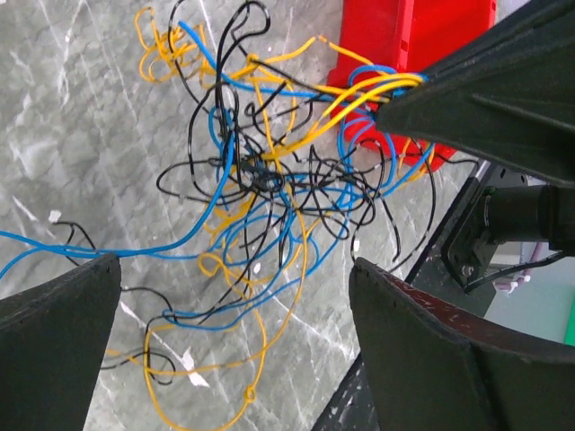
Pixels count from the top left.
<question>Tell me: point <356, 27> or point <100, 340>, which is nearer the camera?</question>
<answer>Point <100, 340></answer>
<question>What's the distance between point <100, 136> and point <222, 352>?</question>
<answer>Roughly 16.7 cm</answer>
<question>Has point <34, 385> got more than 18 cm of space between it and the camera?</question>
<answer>No</answer>
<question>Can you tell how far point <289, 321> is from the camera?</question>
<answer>Roughly 30.8 cm</answer>
